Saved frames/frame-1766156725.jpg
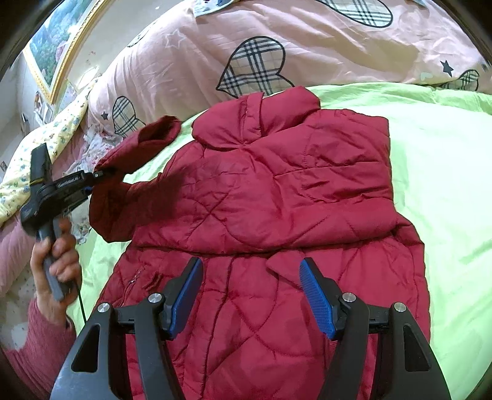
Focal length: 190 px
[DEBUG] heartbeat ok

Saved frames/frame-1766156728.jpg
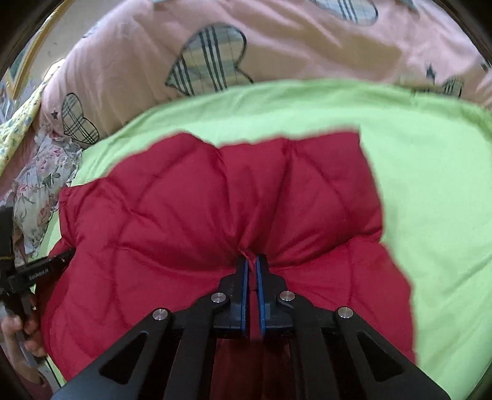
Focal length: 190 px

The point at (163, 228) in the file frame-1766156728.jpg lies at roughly 11 cm from the camera.
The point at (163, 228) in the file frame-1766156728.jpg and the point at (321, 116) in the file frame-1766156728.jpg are 26 cm apart.
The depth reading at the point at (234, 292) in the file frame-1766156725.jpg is 18 cm.
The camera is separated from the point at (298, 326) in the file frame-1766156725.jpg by 13 cm.
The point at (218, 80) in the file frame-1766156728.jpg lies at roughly 29 cm from the camera.
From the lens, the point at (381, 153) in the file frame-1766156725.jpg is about 16 cm away.
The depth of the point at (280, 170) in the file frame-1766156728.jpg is 11 cm.
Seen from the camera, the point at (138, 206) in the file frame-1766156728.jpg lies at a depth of 12 cm.
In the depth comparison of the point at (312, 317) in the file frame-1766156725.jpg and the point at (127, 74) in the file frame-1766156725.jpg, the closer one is the point at (312, 317) in the file frame-1766156725.jpg.
